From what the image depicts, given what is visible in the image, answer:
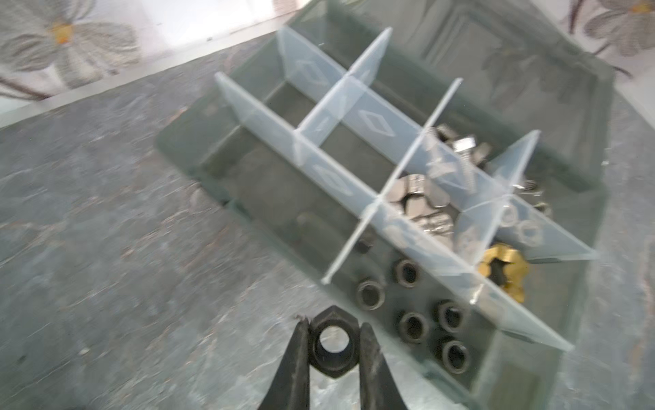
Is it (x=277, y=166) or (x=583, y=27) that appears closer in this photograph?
(x=277, y=166)

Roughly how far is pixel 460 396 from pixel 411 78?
0.232 metres

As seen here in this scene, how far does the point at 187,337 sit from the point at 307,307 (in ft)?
0.292

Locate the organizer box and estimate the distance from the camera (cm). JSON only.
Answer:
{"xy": [184, 142], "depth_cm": 17.2}

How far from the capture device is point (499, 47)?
0.936ft

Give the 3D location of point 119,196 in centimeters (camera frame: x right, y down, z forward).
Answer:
(-18.1, -0.4, 19.1)

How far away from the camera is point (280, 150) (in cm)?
20.2

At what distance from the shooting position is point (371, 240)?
0.647 ft

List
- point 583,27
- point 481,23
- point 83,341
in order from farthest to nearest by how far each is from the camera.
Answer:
1. point 583,27
2. point 481,23
3. point 83,341

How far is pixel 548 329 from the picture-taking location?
14.0 centimetres

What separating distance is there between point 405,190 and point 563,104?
24.0 centimetres

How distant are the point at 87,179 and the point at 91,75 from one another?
12.3 centimetres

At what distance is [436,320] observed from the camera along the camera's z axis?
0.611 feet

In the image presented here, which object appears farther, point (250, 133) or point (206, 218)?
point (250, 133)

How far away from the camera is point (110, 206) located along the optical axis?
0.188 metres

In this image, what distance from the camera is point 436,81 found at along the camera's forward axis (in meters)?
0.203

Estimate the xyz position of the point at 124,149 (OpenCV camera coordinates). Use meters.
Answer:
(-0.188, -0.044, 0.203)

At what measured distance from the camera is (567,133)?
0.260 m
